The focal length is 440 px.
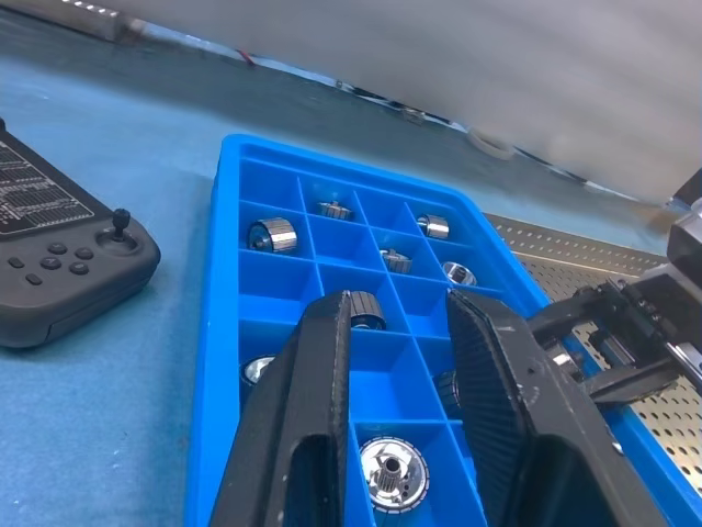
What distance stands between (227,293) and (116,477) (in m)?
0.084

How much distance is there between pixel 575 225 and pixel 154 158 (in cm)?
56.5

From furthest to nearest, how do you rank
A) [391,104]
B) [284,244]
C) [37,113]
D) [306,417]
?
[391,104]
[37,113]
[284,244]
[306,417]

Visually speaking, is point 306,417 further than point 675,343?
No

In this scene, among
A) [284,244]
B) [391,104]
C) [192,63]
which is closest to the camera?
[284,244]

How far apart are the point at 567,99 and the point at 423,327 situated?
0.652 meters

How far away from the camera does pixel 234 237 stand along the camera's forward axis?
8.99 inches

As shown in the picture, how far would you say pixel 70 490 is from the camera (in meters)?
0.158

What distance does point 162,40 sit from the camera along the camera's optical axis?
0.598 m

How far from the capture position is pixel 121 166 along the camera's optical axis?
335 mm

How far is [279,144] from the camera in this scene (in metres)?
0.343

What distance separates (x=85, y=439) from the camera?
0.568 ft

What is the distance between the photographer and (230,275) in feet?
0.675

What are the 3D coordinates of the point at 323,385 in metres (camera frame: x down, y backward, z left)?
(0.019, -0.065, 0.004)

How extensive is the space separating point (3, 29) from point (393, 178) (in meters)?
0.449

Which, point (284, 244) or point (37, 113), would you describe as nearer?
point (284, 244)

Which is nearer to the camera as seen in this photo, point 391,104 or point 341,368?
point 341,368

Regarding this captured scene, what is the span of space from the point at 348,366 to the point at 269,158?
0.290 metres

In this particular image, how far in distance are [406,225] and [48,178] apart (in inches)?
10.18

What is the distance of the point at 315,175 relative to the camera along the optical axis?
0.352 m

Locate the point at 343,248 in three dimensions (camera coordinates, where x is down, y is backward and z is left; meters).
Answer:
(-0.012, -0.328, 0.005)

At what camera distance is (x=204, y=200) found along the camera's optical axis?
33.9cm

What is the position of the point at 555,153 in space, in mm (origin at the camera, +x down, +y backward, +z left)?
(-212, -817, -391)
